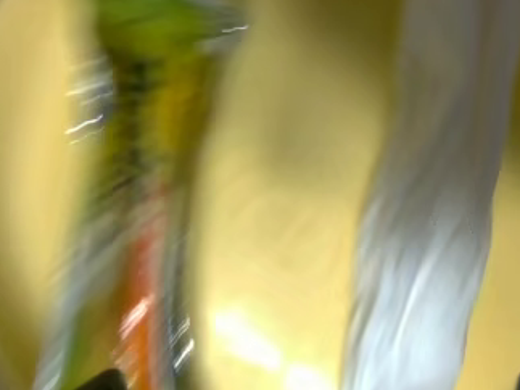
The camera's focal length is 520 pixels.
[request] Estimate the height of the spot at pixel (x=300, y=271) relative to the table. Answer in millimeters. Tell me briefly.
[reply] Its height is 0 millimetres.
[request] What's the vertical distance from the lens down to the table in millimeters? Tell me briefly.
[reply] It's 148 millimetres up.
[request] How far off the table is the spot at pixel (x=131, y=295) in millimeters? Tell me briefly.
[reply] Its height is 17 millimetres.
